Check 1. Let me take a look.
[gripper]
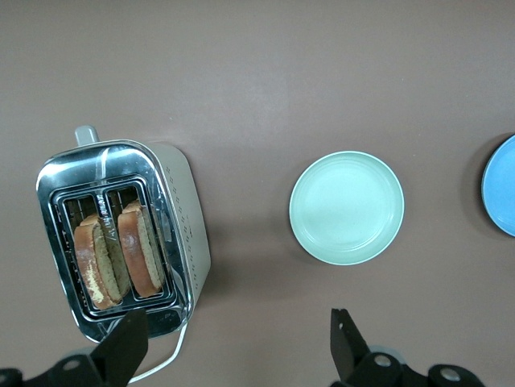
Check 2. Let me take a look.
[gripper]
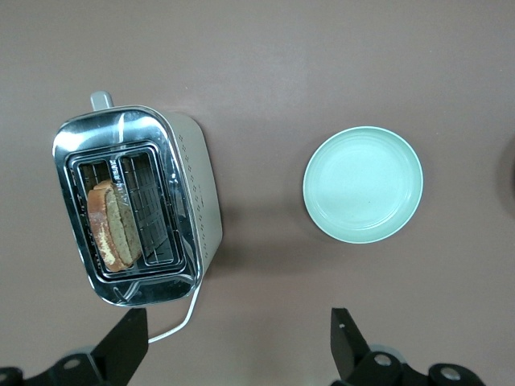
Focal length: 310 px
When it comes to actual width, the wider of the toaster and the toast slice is the toaster.
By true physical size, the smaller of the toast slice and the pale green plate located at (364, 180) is the toast slice.
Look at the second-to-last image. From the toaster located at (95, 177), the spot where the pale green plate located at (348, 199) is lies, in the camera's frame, 34.3 cm to the right, 2.6 cm down and 19.2 cm forward.
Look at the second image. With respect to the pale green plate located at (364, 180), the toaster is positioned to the left in the frame.
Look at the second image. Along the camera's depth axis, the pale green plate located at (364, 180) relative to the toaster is farther.
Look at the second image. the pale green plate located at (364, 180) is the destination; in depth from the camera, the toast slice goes farther
